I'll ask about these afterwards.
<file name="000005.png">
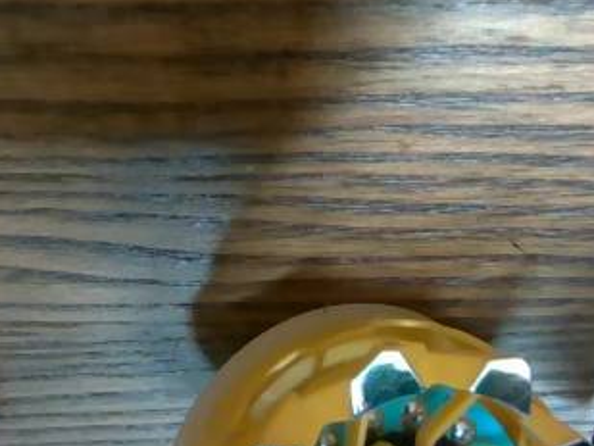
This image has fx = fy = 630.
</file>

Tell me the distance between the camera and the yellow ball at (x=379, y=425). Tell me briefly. 3.1 inches or so.
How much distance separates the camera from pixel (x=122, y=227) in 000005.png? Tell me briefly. Pixel (x=122, y=227) in 000005.png sits about 3.2 inches away.
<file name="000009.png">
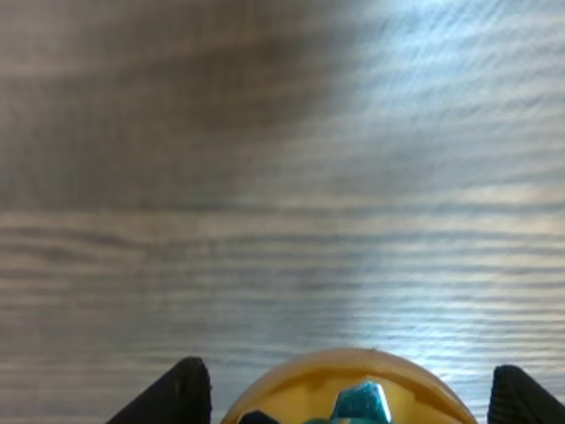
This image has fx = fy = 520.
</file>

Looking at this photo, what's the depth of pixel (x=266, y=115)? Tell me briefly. Somewhere near 6.1 inches.
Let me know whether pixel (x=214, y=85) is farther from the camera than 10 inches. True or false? false
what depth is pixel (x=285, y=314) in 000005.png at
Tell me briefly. Looks like 3.6 inches.
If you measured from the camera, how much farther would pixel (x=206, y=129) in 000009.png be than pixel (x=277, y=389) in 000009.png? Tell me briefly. 3.0 inches farther.
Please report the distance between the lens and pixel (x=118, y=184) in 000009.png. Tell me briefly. 6.6 inches.
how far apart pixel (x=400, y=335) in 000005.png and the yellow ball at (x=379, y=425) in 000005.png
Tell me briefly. ~0.4 inches
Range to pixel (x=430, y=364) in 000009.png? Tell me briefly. 7.1 inches from the camera.
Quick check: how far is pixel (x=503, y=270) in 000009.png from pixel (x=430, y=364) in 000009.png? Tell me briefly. I get 1.7 inches.
